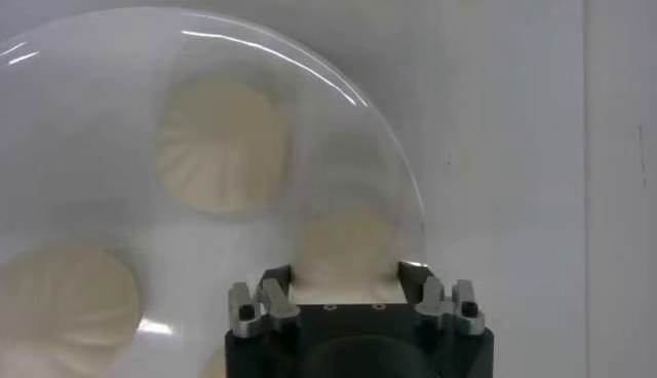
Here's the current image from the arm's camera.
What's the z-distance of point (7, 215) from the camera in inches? 8.9
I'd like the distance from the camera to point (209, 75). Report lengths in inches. 9.2
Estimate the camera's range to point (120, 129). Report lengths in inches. 9.2
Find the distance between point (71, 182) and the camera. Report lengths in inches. 9.1
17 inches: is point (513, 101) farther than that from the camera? no
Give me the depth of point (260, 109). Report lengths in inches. 9.4
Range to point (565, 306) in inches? 12.0
